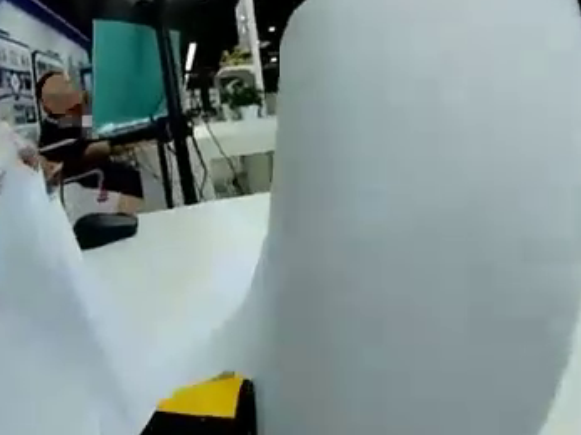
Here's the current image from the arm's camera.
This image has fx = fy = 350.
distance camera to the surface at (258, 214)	47.4 cm
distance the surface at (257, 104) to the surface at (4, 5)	252.6 cm
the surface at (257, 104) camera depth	309.2 cm
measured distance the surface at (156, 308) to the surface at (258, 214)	23.1 cm
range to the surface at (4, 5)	179.3 cm
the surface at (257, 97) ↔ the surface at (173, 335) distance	308.2 cm
